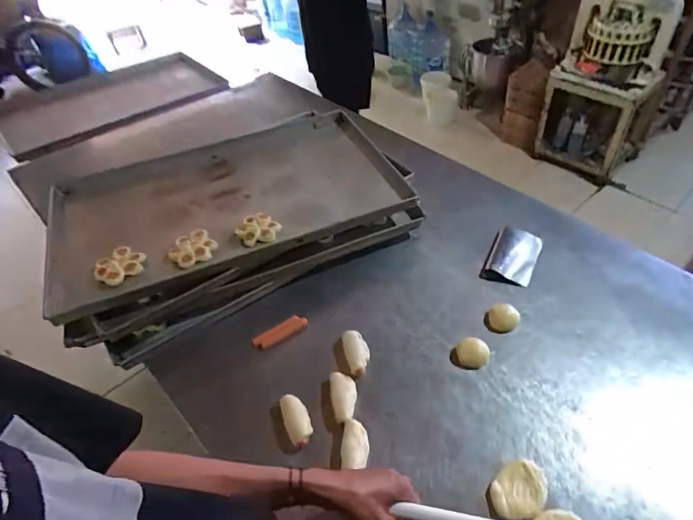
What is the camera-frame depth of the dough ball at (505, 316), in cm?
83.4
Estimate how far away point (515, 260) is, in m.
0.91
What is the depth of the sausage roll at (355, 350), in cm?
77.6
